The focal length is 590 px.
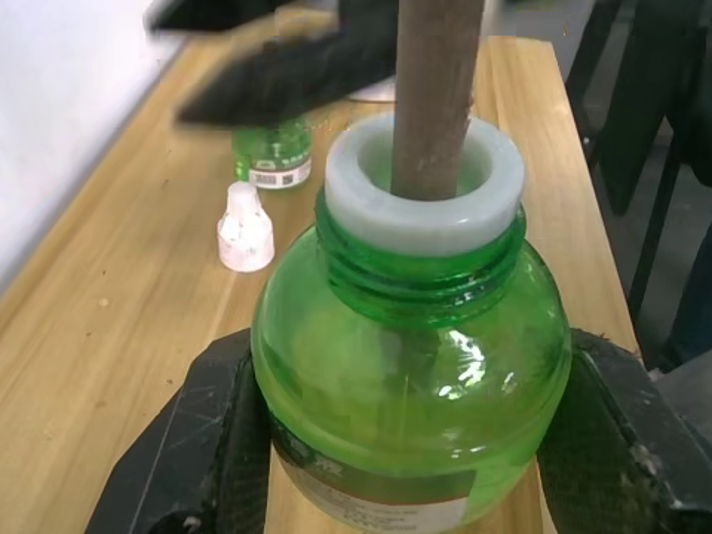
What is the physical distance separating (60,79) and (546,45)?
39.0 cm

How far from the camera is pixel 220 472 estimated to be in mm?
60

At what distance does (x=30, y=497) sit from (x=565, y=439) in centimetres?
19.0

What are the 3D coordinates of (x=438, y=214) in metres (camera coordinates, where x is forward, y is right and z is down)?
(0.059, 0.008, -0.005)

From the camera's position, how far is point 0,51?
0.808 feet

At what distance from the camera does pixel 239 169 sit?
0.326 m

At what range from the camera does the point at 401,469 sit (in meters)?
0.067

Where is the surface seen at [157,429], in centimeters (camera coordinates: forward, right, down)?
(6.5, -2.3, 1.8)

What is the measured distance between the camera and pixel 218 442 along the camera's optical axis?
0.206 ft

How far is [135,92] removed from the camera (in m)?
0.371

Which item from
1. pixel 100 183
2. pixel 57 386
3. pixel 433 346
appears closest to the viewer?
pixel 433 346

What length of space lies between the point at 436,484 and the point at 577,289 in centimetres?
23.7

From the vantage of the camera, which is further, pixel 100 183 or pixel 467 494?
pixel 100 183

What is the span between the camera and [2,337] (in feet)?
0.796

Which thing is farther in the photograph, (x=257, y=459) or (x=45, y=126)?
(x=45, y=126)

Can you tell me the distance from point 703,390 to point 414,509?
1.019 ft

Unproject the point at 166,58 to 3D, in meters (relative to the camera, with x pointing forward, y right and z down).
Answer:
(0.412, -0.132, -0.145)

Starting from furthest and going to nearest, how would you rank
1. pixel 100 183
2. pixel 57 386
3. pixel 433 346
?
pixel 100 183 > pixel 57 386 > pixel 433 346

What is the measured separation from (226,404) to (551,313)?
4.2cm

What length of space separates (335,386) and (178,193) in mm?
281

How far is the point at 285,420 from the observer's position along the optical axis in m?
0.073

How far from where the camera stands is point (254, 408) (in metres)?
0.075
